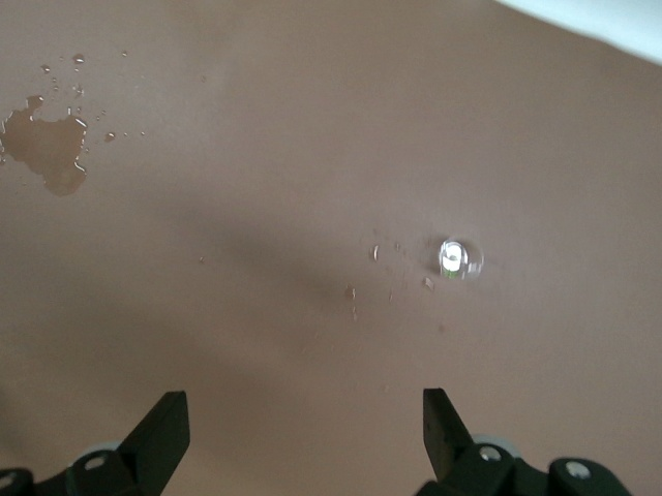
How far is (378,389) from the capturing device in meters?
0.539

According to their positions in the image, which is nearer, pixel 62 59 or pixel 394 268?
pixel 394 268

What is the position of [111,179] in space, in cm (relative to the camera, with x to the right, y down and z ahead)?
(-33.1, -10.5, 59.2)

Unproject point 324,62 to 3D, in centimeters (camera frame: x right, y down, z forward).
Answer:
(-1.2, -25.4, 54.1)

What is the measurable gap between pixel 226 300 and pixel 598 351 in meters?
0.493

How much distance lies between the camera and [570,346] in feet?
1.644

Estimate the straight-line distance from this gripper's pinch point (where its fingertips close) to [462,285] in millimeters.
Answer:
399

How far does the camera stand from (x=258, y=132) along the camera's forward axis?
55.7 centimetres

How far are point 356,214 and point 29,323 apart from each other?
0.536 meters

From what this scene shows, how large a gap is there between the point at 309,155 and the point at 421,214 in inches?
6.71

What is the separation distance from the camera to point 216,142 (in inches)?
22.30

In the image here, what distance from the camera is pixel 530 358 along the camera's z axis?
50.9 cm

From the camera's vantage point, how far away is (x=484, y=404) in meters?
0.519

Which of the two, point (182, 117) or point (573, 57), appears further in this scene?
point (182, 117)

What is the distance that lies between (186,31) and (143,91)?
0.351 feet

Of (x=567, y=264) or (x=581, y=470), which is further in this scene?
(x=567, y=264)

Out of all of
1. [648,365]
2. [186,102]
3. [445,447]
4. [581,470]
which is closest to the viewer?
[581,470]

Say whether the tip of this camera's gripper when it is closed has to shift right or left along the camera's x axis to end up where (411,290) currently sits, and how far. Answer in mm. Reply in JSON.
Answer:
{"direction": "right", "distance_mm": 114}

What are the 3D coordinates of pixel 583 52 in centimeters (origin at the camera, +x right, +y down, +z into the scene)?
(31.0, -24.5, 49.1)

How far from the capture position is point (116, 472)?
9.9cm

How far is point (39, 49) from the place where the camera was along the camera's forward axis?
23.87 inches

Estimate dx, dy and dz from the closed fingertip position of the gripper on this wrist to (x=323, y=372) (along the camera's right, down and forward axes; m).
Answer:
(-0.003, 0.109, 0.386)

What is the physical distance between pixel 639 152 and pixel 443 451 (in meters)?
0.529

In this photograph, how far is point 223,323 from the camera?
0.570 meters

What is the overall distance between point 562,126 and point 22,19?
31.34 inches

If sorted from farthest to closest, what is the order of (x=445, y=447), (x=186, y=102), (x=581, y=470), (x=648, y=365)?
(x=186, y=102), (x=648, y=365), (x=445, y=447), (x=581, y=470)

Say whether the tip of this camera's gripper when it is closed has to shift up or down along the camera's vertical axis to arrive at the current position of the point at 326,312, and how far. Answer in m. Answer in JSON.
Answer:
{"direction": "down", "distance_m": 0.026}
